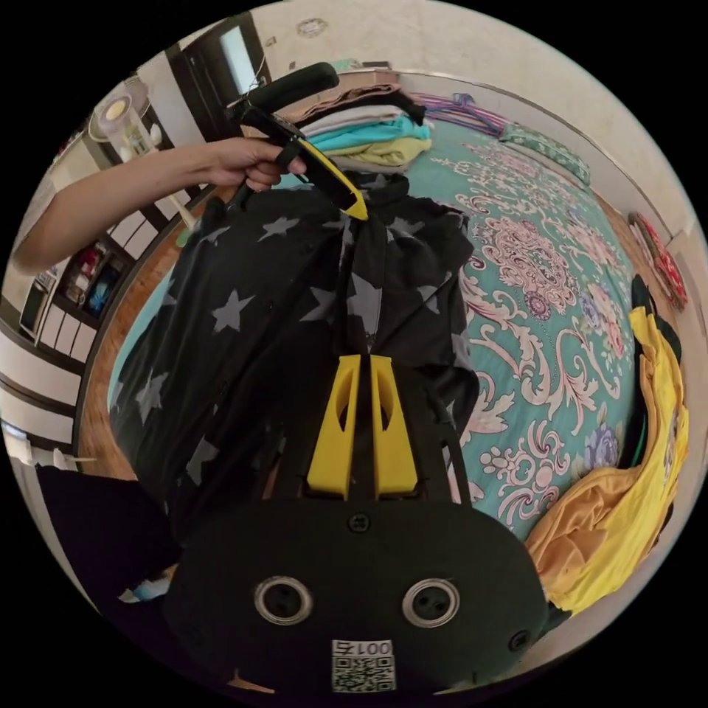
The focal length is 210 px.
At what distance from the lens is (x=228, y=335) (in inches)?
10.33

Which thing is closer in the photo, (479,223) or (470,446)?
(470,446)

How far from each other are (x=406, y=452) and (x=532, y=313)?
33.4cm

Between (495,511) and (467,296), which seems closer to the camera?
(495,511)

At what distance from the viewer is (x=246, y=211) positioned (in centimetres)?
36.0

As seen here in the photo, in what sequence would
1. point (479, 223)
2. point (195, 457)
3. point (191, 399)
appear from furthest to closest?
point (479, 223) → point (191, 399) → point (195, 457)

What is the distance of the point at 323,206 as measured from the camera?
33.8cm

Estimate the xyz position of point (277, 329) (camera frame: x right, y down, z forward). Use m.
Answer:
(-0.100, -0.039, 0.250)

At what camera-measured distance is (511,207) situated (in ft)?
1.14

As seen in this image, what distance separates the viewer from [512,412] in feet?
0.70

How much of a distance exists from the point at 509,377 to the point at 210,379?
39.8 centimetres

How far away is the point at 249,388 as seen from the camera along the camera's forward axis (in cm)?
22.0

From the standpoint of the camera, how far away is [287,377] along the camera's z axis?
0.23 meters

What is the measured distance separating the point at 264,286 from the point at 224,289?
0.09 metres

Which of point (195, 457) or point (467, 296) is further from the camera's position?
point (467, 296)

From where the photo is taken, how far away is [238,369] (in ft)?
0.75

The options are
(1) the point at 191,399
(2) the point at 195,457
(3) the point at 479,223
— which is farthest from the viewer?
(3) the point at 479,223

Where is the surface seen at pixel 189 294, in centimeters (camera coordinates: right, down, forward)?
(-31.7, -12.4, 30.4)

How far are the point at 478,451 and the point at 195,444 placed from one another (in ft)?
1.10

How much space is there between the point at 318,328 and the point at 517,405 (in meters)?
0.28

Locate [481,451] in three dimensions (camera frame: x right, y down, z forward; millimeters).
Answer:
(149, 109, 204)

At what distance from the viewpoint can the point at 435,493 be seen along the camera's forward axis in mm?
54

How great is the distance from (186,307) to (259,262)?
6.32 inches
